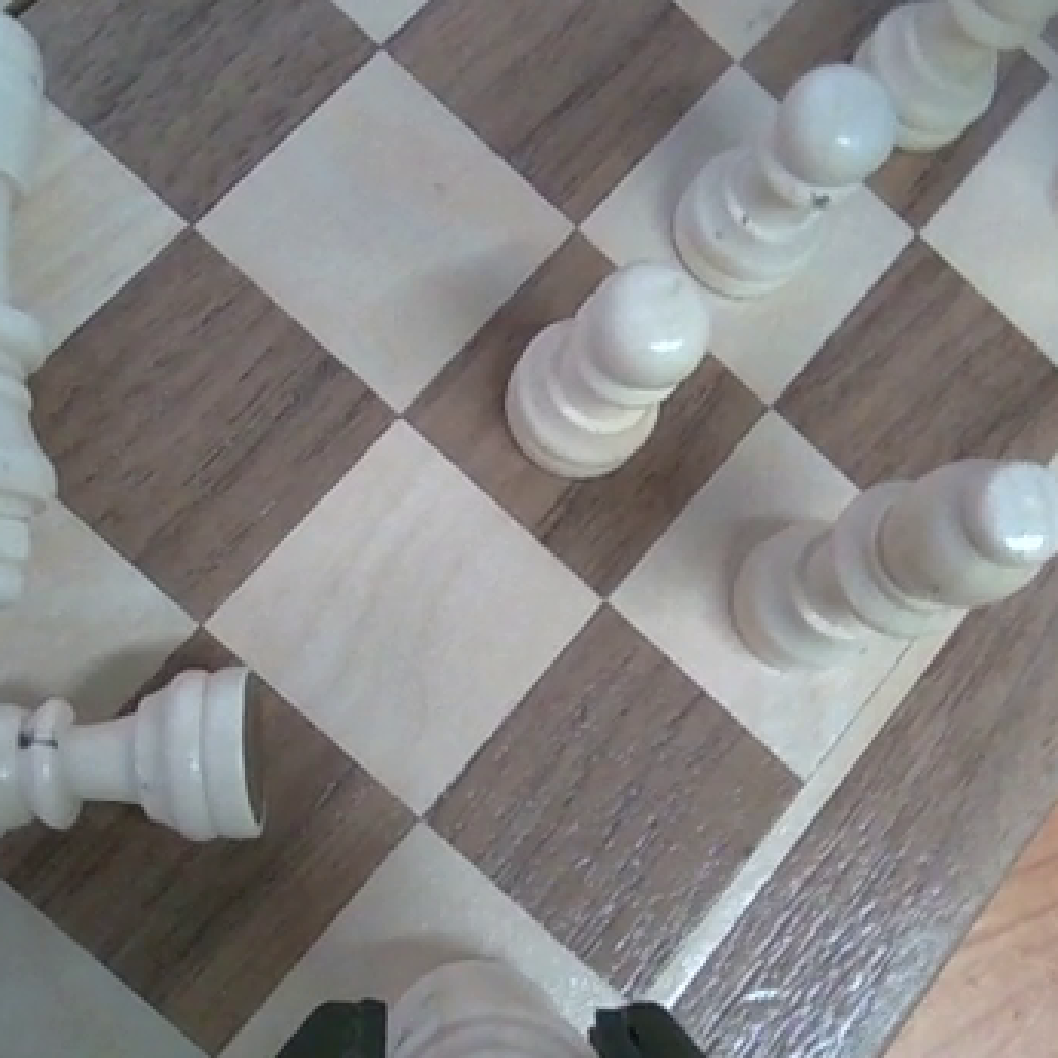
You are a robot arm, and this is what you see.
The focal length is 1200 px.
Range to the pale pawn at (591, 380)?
4.4 in.
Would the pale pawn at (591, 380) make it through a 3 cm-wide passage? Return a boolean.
True
